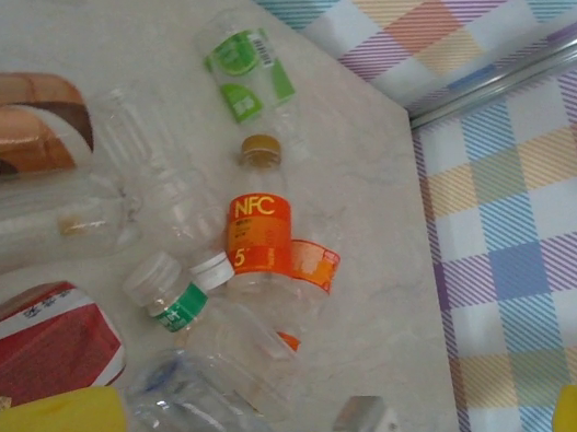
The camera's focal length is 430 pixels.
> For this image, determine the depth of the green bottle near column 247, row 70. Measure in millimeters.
418 millimeters.
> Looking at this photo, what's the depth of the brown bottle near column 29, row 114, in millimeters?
241 millimeters.
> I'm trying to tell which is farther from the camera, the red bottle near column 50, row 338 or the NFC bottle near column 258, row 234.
The NFC bottle.
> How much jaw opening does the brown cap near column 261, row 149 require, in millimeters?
39 millimeters.
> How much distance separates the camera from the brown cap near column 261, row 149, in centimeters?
42.0 centimeters.
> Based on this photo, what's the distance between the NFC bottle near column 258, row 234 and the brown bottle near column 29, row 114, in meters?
0.182 meters.
